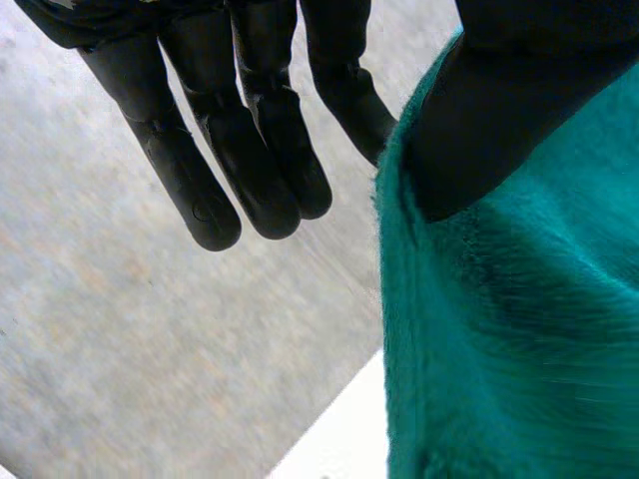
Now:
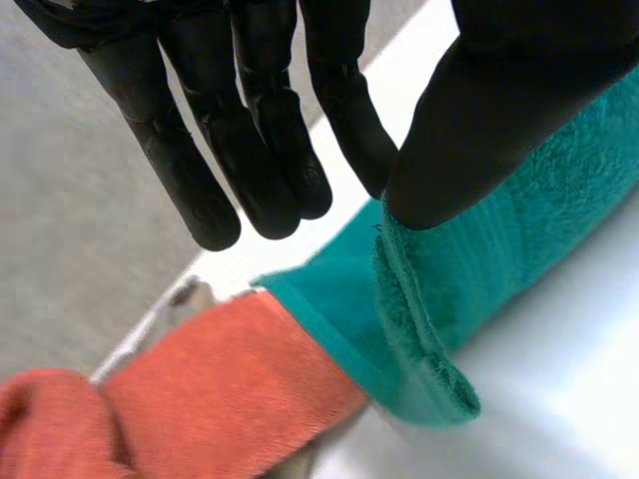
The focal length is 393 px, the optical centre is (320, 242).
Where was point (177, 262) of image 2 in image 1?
[299, 424]
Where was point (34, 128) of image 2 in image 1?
[189, 294]
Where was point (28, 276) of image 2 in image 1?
[164, 433]
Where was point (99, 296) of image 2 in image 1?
[222, 457]
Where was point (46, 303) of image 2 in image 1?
[175, 462]
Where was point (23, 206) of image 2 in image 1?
[170, 364]
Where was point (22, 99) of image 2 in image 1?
[184, 270]
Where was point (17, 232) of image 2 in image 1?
[162, 389]
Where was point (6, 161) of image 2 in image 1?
[163, 324]
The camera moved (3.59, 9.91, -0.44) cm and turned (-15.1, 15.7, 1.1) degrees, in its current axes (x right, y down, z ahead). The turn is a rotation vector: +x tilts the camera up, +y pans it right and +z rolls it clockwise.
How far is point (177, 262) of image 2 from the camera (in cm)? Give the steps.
Same point in image 1: (299, 424)
Lens distortion: small
With the camera's turn undone = (299, 424) rotated by (15.1, -15.7, -1.1) degrees = (195, 316)
Parallax in y = 316 − 262 = 54 px
Pixels from centre = 316 − 242 = 74 px
Depth = (focal length × move down − pixels from centre × move ahead) / parallax = (393 × 9.91 − 74 × (-0.44)) / 54 = (3894.63 − (-32.56)) / 54 = 3927.19 / 54 = 72.7 cm
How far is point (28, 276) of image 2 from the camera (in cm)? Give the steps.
Same point in image 1: (164, 433)
Lens distortion: small
With the camera's turn undone = (164, 433) rotated by (15.1, -15.7, -1.1) degrees = (47, 340)
Parallax in y = 340 − 276 = 64 px
Pixels from centre = 340 − 242 = 98 px
Depth = (focal length × move down − pixels from centre × move ahead) / parallax = (393 × 9.91 − 98 × (-0.44)) / 64 = (3894.63 − (-43.12)) / 64 = 3937.75 / 64 = 61.5 cm
